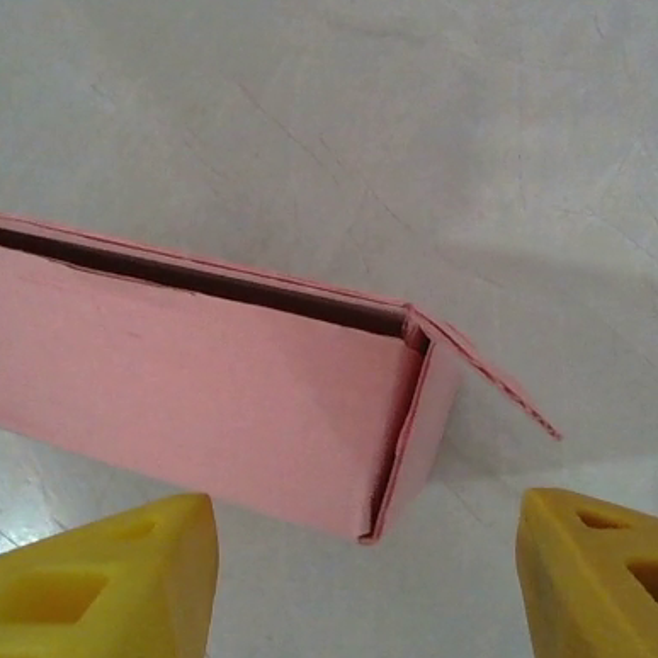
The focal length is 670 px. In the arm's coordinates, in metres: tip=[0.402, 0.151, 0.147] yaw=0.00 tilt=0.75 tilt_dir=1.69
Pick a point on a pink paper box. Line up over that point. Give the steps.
Pink paper box: pixel (288, 397)
Where the gripper would land: (383, 517)
Error right in the picture ≈ -0.017 m
Error up in the picture ≈ 0.022 m
Picture right, in the arm's axes = (cos(yaw), sin(yaw)) = (cos(0.00), sin(0.00)) = (1.000, 0.000)
Picture up, in the arm's axes = (-sin(yaw), cos(yaw)) = (0.000, 1.000)
Move = error right × picture right + error up × picture up = -0.017 × (1.000, 0.000) + 0.022 × (0.000, 1.000) = (-0.017, 0.022) m
Target = tip + move = (0.402, 0.151) + (-0.017, 0.022) = (0.385, 0.173) m
Distance to move = √((-0.017)² + 0.022²) = 0.028 m
Lined up before moving (within 0.02 m)? 0.028 ≥ 0.02, so no
